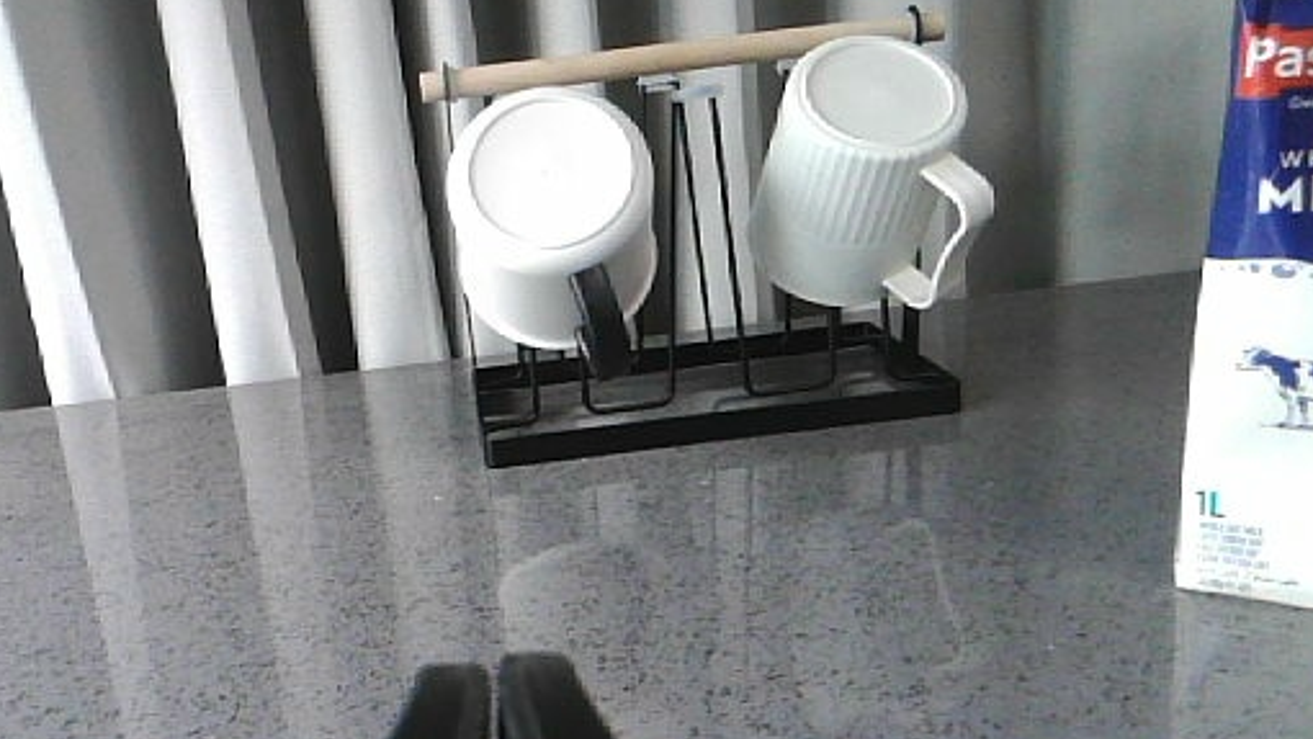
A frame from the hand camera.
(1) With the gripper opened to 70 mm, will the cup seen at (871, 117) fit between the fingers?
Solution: no
